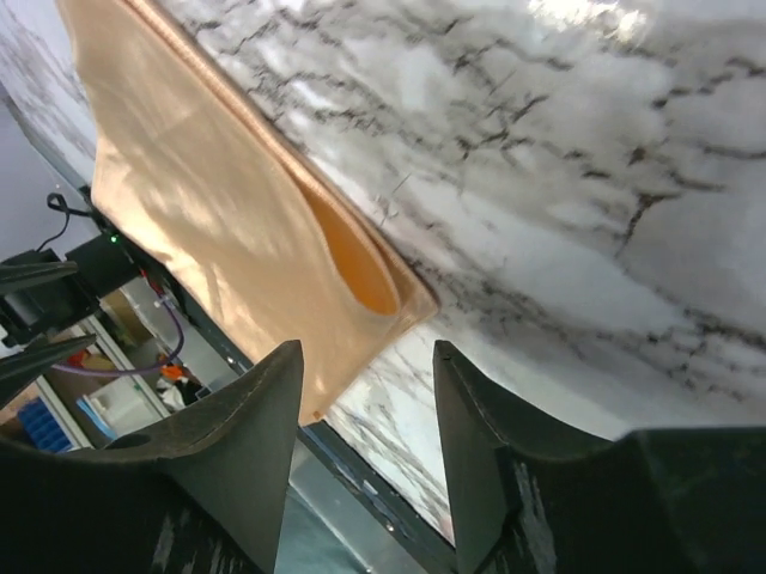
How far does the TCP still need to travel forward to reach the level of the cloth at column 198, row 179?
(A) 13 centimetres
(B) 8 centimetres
A
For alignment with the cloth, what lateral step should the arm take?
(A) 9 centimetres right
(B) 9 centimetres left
B
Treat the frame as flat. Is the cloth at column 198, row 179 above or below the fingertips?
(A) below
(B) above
B
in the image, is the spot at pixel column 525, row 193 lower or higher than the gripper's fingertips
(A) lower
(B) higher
B
